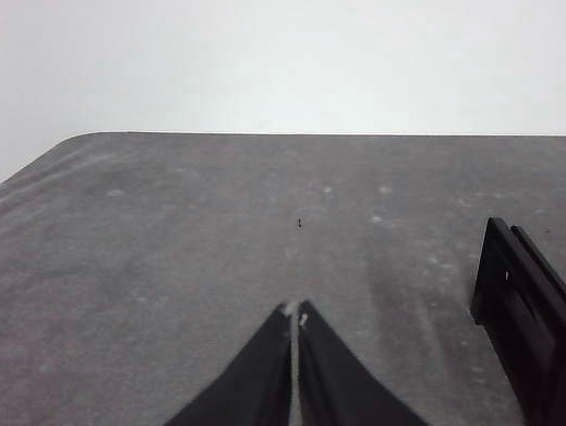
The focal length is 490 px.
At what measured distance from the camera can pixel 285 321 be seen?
0.364ft

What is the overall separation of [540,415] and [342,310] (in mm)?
147

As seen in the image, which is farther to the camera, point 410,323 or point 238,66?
point 238,66

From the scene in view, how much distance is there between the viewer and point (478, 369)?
0.31 metres

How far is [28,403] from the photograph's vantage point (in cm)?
29.7

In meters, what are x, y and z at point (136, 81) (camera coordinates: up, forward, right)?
(0.192, 0.726, -0.213)

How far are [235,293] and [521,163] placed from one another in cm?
43.4

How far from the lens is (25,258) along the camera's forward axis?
0.44 metres

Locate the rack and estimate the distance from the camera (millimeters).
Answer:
(554, 341), 239 millimeters

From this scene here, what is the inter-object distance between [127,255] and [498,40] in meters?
0.56

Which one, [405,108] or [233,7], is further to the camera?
[405,108]

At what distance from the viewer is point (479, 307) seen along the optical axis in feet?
1.14

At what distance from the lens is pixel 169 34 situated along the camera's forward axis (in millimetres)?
695

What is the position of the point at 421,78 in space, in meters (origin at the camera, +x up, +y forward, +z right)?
(0.193, 0.701, 0.198)

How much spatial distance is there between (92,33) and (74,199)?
11.01 inches

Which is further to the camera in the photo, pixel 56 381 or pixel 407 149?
pixel 407 149

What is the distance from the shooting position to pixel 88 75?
725 millimetres

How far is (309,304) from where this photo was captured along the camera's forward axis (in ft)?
1.23
